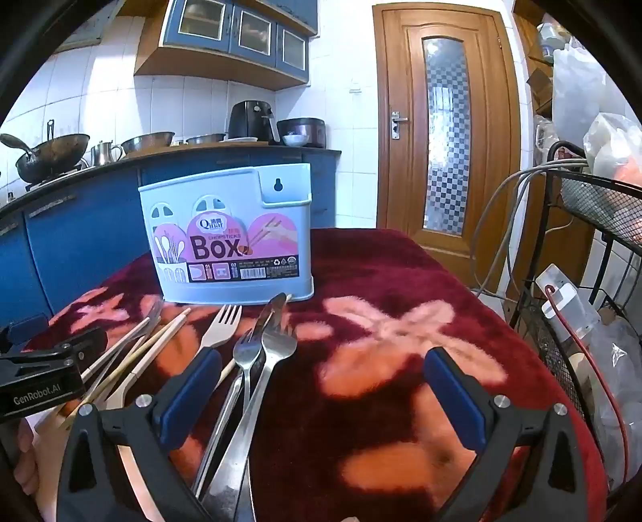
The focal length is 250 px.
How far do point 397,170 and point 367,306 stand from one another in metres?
1.354

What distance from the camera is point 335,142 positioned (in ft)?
4.757

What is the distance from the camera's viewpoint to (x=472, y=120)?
987 mm

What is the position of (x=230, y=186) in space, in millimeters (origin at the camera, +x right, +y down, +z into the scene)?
(-83, -85, 205)

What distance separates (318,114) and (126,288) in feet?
5.309

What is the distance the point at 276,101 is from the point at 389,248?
5.707 feet

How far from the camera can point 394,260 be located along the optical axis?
365mm

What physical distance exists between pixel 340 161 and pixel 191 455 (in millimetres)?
1662

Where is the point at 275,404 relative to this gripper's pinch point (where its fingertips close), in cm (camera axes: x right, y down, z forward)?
(-2.9, 4.0, 0.6)

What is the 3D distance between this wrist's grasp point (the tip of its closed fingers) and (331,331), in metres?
0.077

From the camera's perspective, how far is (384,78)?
1.102 meters

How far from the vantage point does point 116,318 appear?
208 mm

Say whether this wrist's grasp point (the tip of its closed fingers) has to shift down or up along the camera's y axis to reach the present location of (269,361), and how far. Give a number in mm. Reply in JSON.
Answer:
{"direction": "down", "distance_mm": 19}

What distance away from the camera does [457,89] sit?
94.0cm

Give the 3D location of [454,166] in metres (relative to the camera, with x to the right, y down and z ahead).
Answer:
(0.766, -0.653, 1.172)

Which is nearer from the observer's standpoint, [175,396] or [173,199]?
[175,396]

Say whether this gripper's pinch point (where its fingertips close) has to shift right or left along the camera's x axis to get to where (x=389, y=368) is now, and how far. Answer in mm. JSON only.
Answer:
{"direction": "right", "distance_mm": 46}

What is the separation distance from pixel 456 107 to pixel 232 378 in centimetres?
159.0

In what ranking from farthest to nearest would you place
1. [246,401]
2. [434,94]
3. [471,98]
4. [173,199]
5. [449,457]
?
[434,94], [471,98], [173,199], [246,401], [449,457]

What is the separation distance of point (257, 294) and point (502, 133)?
59.81 inches

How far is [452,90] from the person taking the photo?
0.959m

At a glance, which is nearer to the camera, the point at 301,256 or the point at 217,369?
the point at 217,369

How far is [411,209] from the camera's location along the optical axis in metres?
1.403

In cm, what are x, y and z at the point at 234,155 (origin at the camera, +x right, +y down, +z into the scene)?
(-32.8, -46.5, 80.8)

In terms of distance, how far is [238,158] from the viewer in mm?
829

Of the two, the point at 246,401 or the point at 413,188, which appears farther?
the point at 413,188

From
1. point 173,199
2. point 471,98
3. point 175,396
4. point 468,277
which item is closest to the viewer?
point 175,396
